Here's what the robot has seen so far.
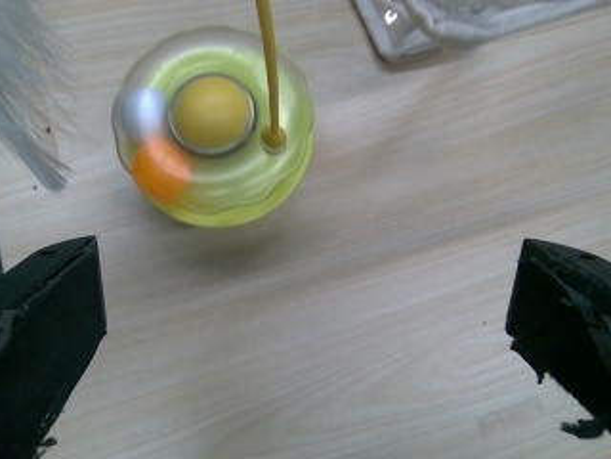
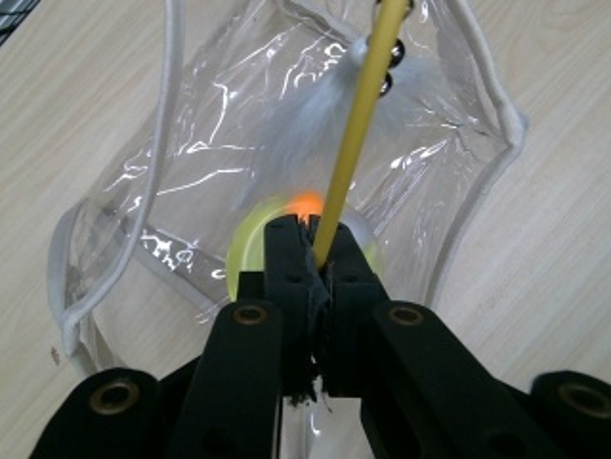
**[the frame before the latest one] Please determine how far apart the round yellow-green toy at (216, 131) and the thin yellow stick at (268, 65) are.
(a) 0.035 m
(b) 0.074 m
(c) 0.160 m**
a

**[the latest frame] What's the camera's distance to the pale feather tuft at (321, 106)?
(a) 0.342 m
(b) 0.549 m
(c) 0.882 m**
a

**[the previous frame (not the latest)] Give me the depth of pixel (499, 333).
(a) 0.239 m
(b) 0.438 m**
a

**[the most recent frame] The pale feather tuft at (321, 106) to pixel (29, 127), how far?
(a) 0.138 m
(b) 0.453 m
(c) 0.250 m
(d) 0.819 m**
c

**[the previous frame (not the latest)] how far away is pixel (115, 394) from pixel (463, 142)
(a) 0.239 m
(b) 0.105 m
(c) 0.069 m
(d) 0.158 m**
a

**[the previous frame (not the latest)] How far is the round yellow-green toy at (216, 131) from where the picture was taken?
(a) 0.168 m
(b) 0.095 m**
a

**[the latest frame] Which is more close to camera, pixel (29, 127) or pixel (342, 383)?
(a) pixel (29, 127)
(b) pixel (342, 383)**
b

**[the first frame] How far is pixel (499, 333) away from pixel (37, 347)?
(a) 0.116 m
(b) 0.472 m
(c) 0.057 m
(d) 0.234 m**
d

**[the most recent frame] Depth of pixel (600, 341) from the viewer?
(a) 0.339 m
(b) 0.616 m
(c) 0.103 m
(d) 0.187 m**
a

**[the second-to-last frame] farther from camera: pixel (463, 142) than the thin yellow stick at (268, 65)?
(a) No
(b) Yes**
b

